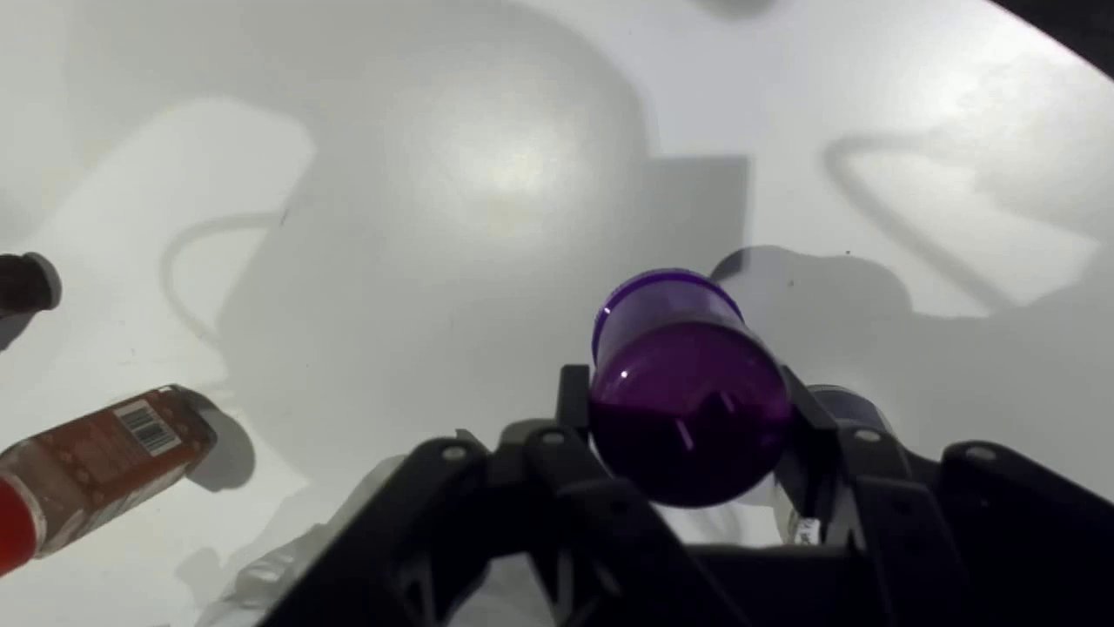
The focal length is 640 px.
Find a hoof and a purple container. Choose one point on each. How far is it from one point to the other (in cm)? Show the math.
Hoof: pixel (25, 283), depth ≈ 34.3 cm
Purple container: pixel (687, 418), depth ≈ 13.6 cm
Offset in the image plane ≈ 31.6 cm
Depth offset = 34.3 − 13.6 = 20.7 cm
Distance = √(offset in the image plane² + depth offset²) = √(31.6² + 20.7²) = 37.8 cm
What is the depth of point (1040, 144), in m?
0.219
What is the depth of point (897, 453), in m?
0.121
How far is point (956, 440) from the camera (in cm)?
24.9
